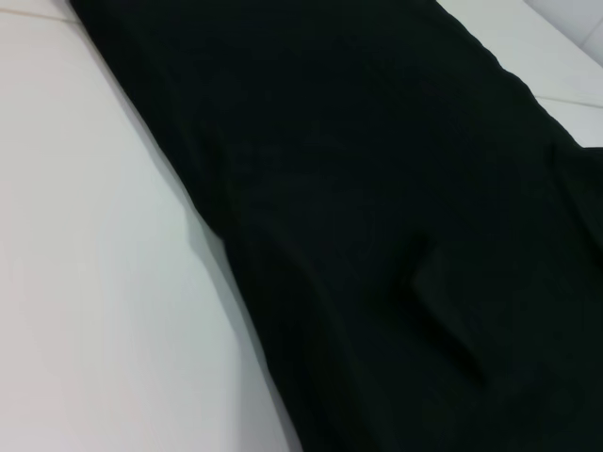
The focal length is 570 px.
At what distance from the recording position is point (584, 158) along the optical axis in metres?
0.544

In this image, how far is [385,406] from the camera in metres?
0.253

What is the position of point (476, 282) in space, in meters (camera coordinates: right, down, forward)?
(0.112, 0.033, 0.355)

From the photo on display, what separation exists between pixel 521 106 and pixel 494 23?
304mm

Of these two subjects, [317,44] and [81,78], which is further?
[317,44]

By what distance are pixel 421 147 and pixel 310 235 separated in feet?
0.567

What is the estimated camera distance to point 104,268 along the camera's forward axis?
0.245 metres

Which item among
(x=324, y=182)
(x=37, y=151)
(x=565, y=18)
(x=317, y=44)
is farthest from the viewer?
(x=565, y=18)

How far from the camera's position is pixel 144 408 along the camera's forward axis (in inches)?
8.25

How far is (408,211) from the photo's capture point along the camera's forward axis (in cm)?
37.6

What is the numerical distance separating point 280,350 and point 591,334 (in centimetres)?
22.7

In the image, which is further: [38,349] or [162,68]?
[162,68]

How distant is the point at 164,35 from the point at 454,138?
242 millimetres

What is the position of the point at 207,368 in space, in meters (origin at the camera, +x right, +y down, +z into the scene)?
(-0.035, 0.056, 0.232)

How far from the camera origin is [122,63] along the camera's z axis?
1.157ft

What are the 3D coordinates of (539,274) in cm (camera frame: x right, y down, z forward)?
(16.5, 3.1, 39.1)

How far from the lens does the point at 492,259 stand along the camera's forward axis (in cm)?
38.0

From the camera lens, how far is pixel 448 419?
265mm

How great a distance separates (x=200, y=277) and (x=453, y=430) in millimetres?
134

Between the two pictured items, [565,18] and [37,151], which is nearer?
[37,151]

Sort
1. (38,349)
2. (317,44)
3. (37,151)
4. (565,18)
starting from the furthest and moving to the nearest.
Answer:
1. (565,18)
2. (317,44)
3. (37,151)
4. (38,349)

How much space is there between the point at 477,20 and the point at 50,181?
704mm

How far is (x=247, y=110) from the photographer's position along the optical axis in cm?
37.5
